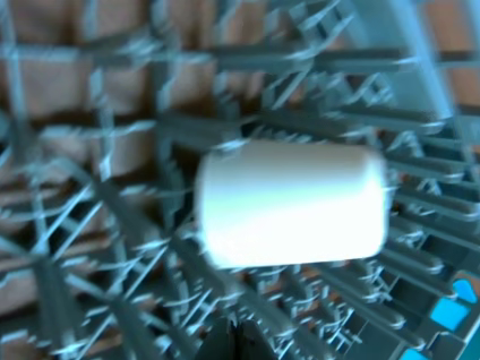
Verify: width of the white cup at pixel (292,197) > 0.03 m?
Yes

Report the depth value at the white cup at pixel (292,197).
~0.172 m

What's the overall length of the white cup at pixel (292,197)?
~0.093 m

